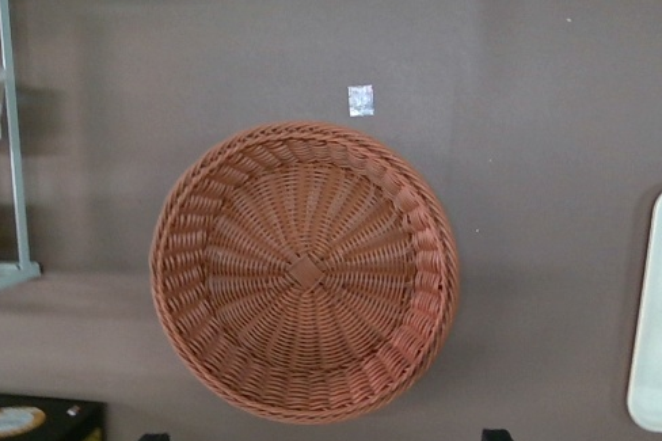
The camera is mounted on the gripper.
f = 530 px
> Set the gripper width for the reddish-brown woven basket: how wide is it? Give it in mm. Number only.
290
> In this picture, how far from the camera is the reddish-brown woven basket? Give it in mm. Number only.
538
